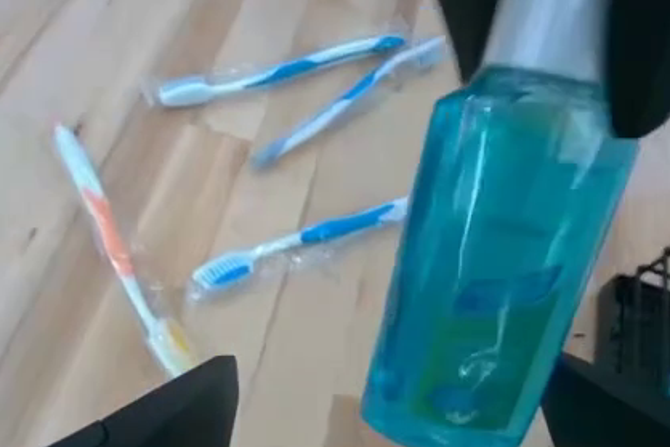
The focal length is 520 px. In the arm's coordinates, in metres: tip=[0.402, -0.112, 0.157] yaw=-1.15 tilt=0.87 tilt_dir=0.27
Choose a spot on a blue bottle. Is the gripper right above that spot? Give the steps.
Blue bottle: pixel (496, 273)
Spot straight below the gripper: (394, 367)
Offset right in the image: about 0.009 m
Offset up in the image: about 0.006 m
Image right, in the arm's axes = (cos(yaw), sin(yaw)) = (cos(-1.15), sin(-1.15)) = (0.408, -0.913)
Image up, in the arm's axes = (-sin(yaw), cos(yaw)) = (0.913, 0.408)
Move = offset right * image right + offset up * image up = 0.009 * (0.408, -0.913) + 0.006 * (0.913, 0.408) = (0.009, -0.006) m
Goal = tip + move = (0.402, -0.112) + (0.009, -0.006) = (0.411, -0.118) m
Distance to move = sqrt(0.009^2 + (-0.006)^2) = 0.011 m
Lined up (within 0.02 m)? 0.011 < 0.02, so yes
